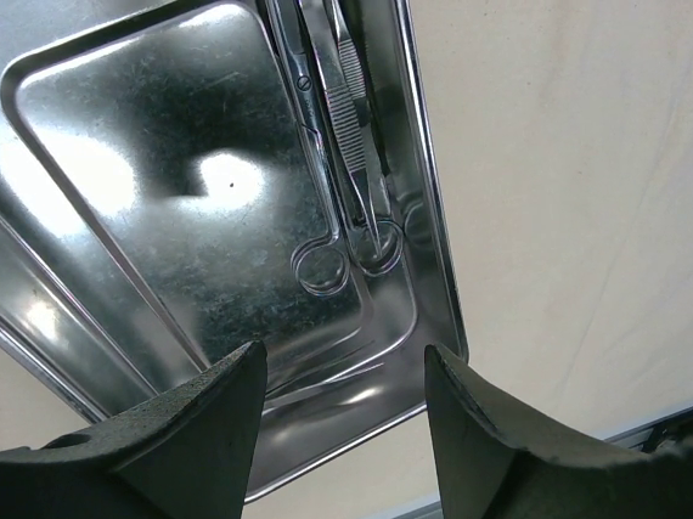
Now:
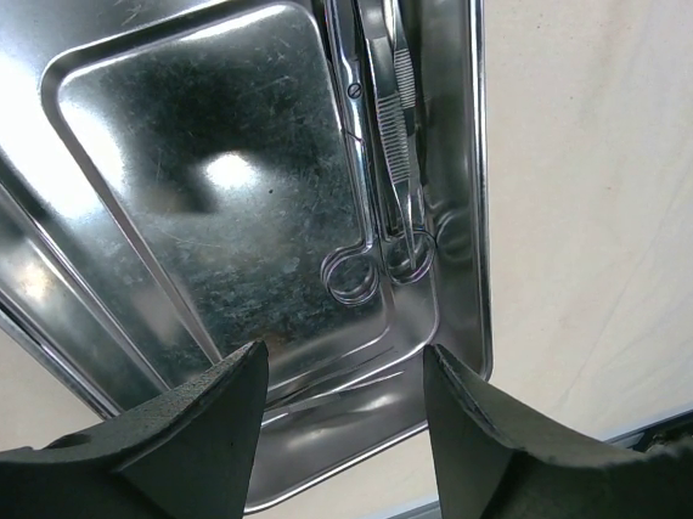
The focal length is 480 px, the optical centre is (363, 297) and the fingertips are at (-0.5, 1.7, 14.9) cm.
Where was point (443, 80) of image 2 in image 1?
[386, 70]
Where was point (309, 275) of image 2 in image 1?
[279, 268]
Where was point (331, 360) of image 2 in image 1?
[310, 354]
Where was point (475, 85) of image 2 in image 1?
[412, 74]
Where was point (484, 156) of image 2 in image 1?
[430, 144]
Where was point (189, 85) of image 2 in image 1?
[141, 84]
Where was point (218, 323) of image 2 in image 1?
[192, 318]
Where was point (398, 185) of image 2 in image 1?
[355, 174]
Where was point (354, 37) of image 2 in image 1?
[299, 31]
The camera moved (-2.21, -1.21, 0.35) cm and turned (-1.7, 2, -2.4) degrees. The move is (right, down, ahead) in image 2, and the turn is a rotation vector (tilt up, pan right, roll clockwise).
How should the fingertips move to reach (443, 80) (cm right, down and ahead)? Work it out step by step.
Same point in image 1: (386, 70)
Lens distortion: small
Without the rotation = (386, 70) rotated by (1.7, -2, 2.4) degrees = (379, 53)
Disparity in x = 379 - 443 = -64 px
Pixels from centre = 379 - 363 = 16 px
Depth = (focal length × move right - pixels from centre × move ahead) / disparity = (480 × (-2.21) - 16 × 0.35) / (-64) = (-1060.8 - 5.6) / (-64) = -1066.4 / (-64) = 16.7 cm
Right of the camera = (x - centre x) × depth / focal length = (443 - 363) × 16.7 / 480 = 2.8 cm
Down from the camera = (y - centre y) × depth / focal length = (80 - 297) × 16.7 / 480 = -7.5 cm
From the fingertips = (right, down, depth) - fingertips = (2.8, -7.5, 16.7) - (-0.5, 1.7, 14.9) = (3.3, -9.2, 1.8) cm
If I closed now, would that point be between the fingertips? no
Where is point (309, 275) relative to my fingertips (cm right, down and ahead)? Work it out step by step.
Same point in image 1: (279, 268)
Lens distortion: small
Without the rotation = (279, 268) rotated by (1.7, -2, 2.4) degrees = (263, 250)
Disparity in x = 263 - 309 = -46 px
Pixels from centre = 263 - 363 = -100 px
Depth = (focal length × move right - pixels from centre × move ahead) / disparity = (480 × (-2.21) - (-100) × 0.35) / (-46) = (-1060.8 - (-35)) / (-46) = -1025.8 / (-46) = 22.3 cm
Right of the camera = (x - centre x) × depth / focal length = (309 - 363) × 22.3 / 480 = -2.5 cm
Down from the camera = (y - centre y) × depth / focal length = (275 - 297) × 22.3 / 480 = -1.0 cm
From the fingertips = (right, down, depth) - fingertips = (-2.5, -1.0, 22.3) - (-0.5, 1.7, 14.9) = (-2.0, -2.7, 7.4) cm
If I closed now, would that point be between the fingertips? no
